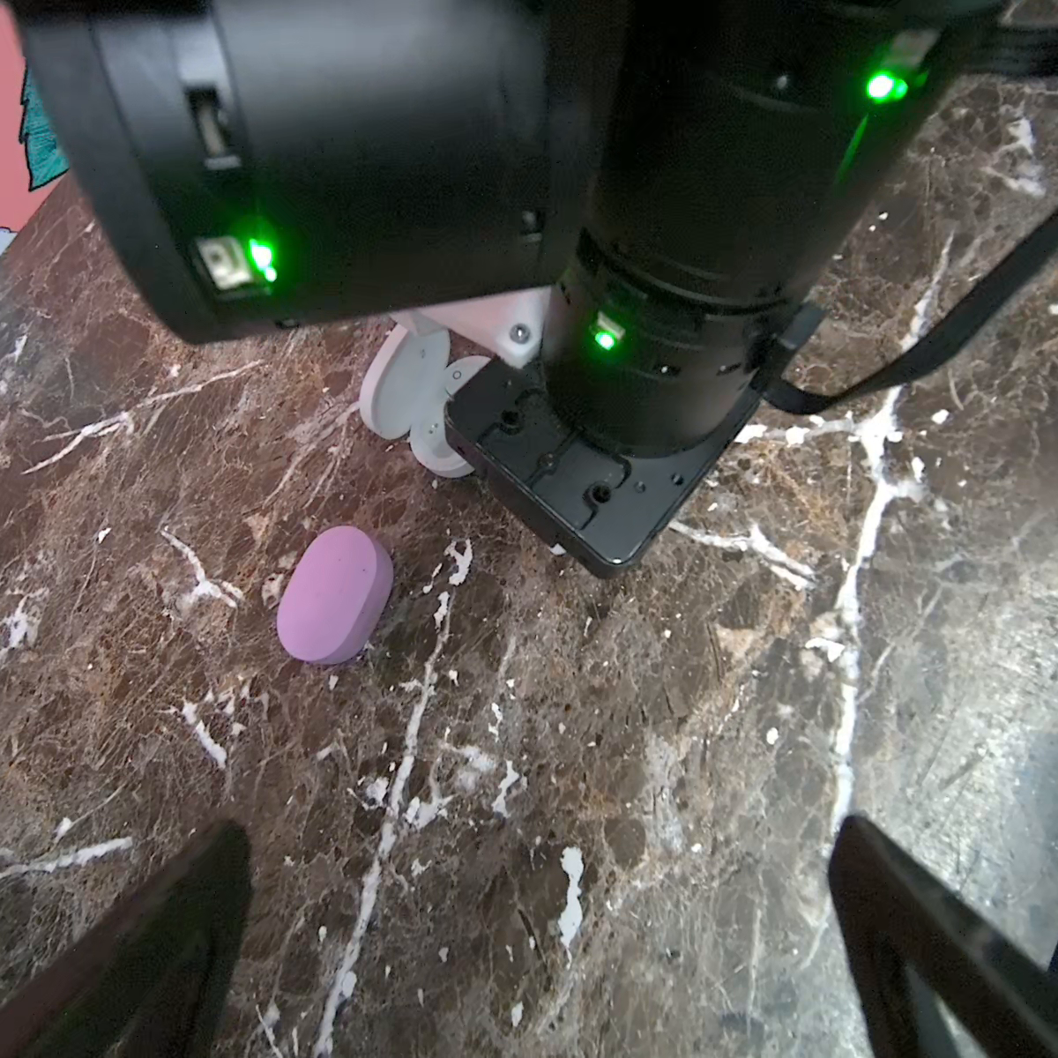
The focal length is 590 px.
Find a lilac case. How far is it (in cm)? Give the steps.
Position in the image: (335, 597)
Opposite edges: (291, 575), (378, 619)
Size in the image = sqrt((378 - 291)^2 + (619 - 575)^2) = 97 px
True size ≈ 4.5 cm
Distance = focal length * true size / size in the image = 590 * 4.5 / 97 = 27.4 cm
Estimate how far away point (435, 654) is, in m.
0.272
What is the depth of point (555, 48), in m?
0.065
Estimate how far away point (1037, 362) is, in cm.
24.8
